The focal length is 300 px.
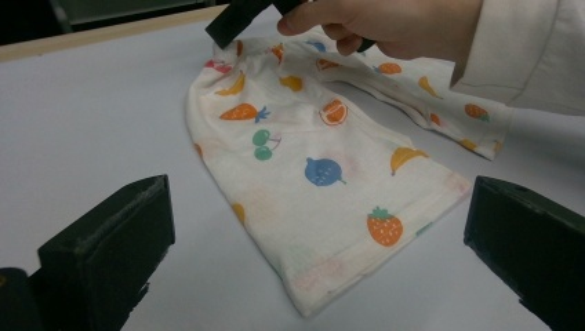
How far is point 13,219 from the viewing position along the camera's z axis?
7.04 inches

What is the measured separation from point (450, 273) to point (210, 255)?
14.2cm

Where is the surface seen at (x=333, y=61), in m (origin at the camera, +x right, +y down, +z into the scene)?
(0.044, -0.113, 0.323)

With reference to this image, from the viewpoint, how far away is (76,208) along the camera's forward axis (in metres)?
0.188

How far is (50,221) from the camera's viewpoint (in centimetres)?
18.0

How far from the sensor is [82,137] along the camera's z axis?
0.234 m

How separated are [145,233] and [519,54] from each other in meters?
0.260

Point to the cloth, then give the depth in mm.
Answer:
[324, 171], 225 mm

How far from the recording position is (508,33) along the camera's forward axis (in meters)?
0.210

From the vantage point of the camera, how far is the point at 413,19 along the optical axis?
0.749 feet

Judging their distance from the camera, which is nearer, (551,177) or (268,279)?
(268,279)

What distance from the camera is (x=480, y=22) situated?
21.3 cm

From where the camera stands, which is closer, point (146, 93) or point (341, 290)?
point (341, 290)

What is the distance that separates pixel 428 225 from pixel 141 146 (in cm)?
21.8

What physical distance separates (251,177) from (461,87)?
18.2 cm

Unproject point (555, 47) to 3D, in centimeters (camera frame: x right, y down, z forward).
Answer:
(17.7, -8.0, 20.1)

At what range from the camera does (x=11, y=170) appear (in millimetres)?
205

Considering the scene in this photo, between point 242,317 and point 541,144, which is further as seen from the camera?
point 541,144
